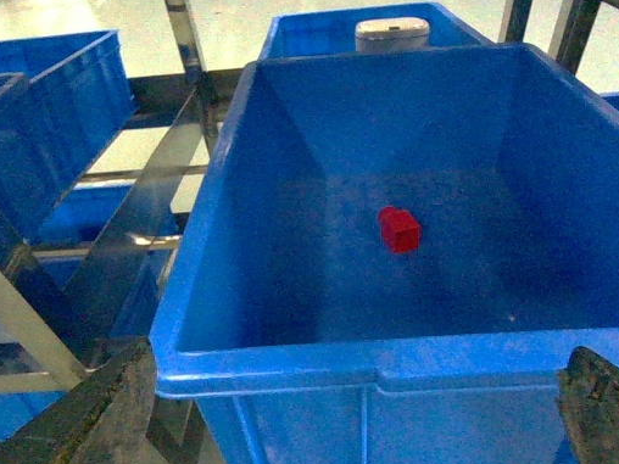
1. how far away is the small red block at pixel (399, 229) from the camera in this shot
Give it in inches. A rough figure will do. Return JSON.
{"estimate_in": 22}
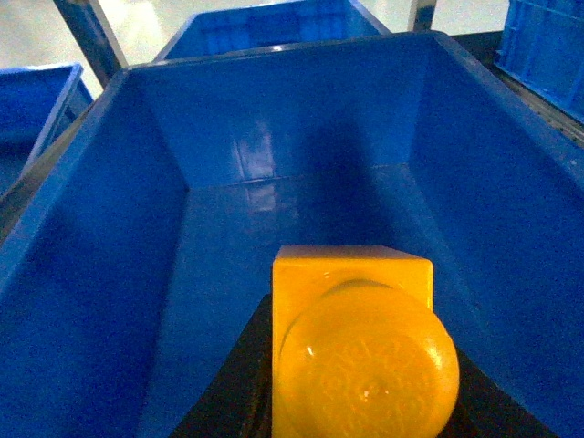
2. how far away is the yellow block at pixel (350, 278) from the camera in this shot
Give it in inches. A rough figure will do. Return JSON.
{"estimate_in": 3}
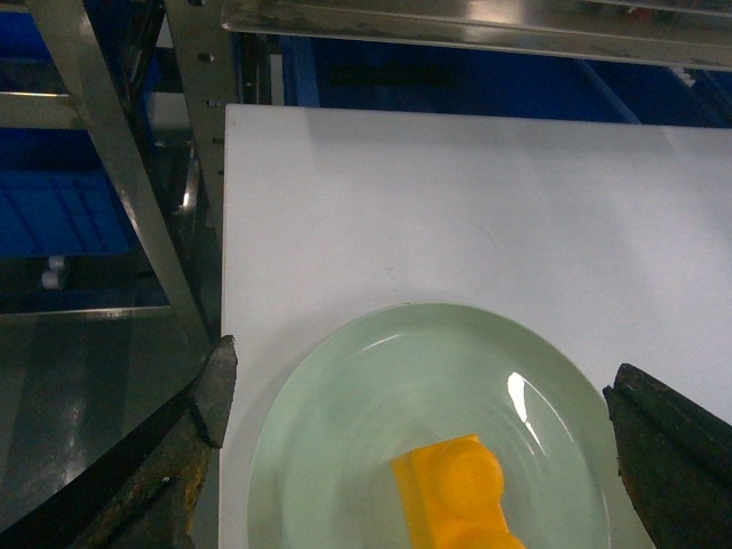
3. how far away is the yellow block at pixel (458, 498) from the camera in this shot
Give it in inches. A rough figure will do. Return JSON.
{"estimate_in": 6}
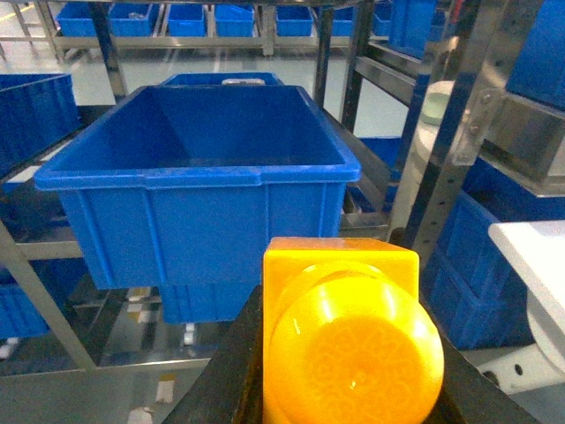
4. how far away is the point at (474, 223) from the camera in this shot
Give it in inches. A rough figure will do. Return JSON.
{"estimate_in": 27}
